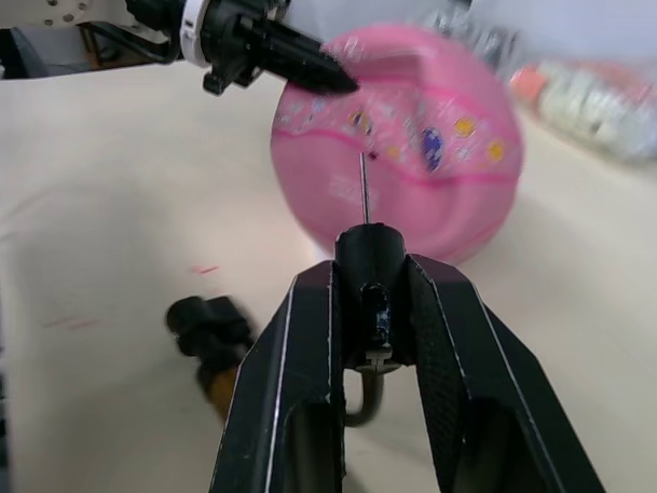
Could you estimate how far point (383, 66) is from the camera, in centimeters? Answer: 27.3
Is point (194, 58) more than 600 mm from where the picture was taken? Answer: No.
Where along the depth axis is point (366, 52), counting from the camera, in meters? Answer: 0.276
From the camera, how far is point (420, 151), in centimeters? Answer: 26.2
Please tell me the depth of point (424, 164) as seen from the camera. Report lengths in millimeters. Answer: 261
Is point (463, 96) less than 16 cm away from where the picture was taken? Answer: No.
